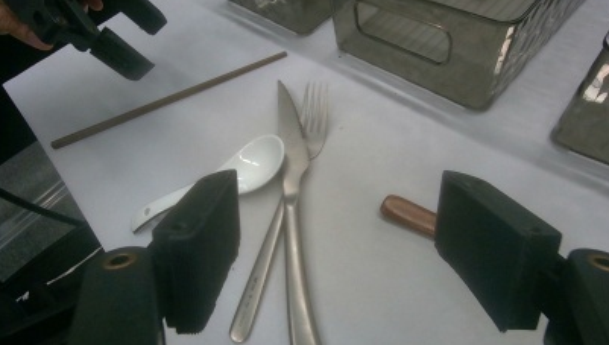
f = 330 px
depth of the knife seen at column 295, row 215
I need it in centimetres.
22.7 centimetres.
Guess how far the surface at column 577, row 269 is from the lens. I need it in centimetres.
6.0 centimetres.
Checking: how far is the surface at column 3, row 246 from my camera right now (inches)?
45.4 inches.
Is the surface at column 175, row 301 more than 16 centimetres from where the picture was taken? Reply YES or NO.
NO.
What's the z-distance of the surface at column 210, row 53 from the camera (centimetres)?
35.8 centimetres.
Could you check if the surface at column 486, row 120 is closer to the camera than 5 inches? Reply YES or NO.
NO.
